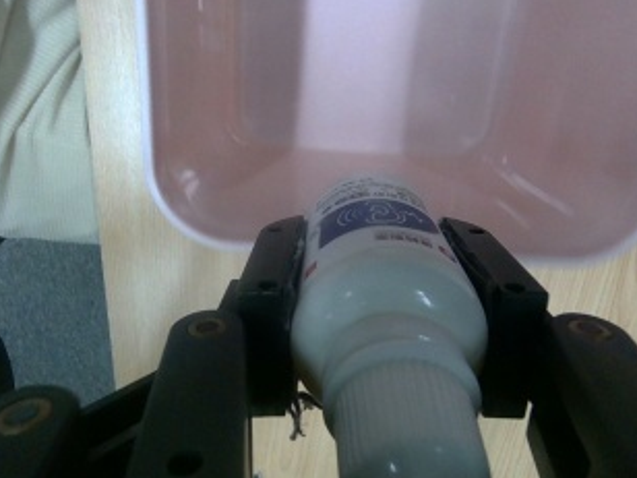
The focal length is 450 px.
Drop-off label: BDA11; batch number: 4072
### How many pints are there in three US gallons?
There are 24 US pints in three US gallons.

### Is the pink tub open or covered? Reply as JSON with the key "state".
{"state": "open"}

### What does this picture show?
A black gripper is holding a white bottle with a blue label, with a pink plastic tub just beyond it on a light wooden table.

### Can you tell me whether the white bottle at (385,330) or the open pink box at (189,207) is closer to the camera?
The white bottle.

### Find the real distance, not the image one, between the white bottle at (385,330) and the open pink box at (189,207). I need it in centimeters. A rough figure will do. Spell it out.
Nine centimetres.

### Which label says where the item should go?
The item should go to BDA11.

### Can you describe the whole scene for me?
A black two-jaw gripper holds a pale bottle with a ribbed cap over a light wood-grain table. Beyond it is a shiny pink plastic tub with nothing visible in the part that shows. Off the table's left edge there is some cream-coloured fabric and a grey-blue floor.

